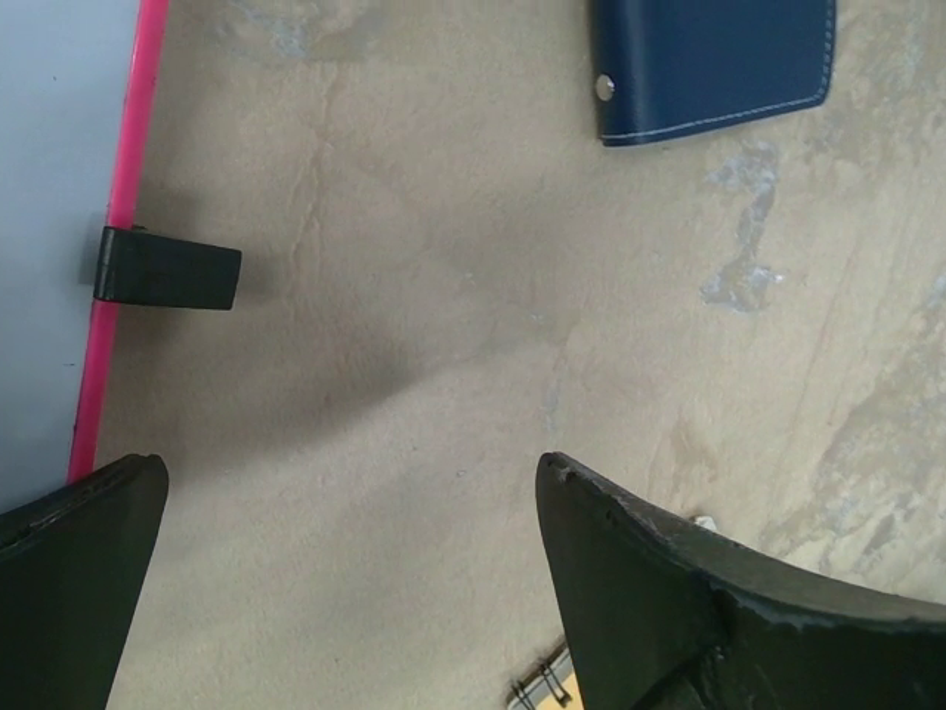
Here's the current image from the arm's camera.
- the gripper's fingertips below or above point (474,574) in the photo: above
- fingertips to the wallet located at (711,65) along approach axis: 3.5 inches
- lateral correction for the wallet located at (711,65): right
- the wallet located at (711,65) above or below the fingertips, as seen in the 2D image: above
